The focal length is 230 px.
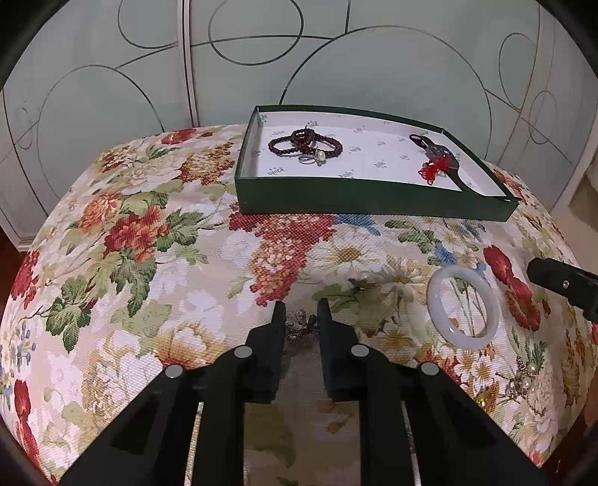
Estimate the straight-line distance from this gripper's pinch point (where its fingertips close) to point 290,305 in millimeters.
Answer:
7

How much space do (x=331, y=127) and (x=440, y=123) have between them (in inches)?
9.61

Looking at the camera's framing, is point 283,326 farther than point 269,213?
No

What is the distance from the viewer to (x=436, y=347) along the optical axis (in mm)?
117

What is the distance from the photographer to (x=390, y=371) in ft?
0.211

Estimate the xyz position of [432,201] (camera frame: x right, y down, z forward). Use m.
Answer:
(0.118, -0.045, 0.179)

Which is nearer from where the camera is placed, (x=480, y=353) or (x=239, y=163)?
(x=480, y=353)

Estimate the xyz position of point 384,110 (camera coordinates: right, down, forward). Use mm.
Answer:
(150, -253, 337)

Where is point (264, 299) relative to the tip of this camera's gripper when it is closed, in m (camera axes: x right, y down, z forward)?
(-0.022, -0.006, 0.003)

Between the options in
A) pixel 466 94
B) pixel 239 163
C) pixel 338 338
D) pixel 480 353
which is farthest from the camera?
pixel 466 94

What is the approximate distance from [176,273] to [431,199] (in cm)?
21.5

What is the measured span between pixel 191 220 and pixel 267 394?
153 millimetres

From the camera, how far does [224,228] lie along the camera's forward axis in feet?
0.551

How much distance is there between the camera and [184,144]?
0.884 ft

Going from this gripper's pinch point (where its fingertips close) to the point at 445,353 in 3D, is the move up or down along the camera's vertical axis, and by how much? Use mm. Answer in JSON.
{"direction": "down", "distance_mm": 30}

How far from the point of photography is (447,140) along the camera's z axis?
0.305 m

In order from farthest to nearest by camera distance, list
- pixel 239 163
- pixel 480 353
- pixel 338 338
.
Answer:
pixel 239 163
pixel 480 353
pixel 338 338

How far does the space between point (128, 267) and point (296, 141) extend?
0.219 metres

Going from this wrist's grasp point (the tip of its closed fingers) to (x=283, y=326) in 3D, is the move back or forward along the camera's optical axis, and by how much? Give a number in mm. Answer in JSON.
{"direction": "back", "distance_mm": 37}

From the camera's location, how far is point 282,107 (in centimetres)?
28.2

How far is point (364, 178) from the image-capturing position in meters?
0.224

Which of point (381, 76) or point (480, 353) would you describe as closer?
point (480, 353)

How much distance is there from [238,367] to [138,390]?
8.6 cm

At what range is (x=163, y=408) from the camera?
4.5 cm

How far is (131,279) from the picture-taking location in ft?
0.435

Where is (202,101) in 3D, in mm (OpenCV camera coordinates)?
(-173, -260, 308)
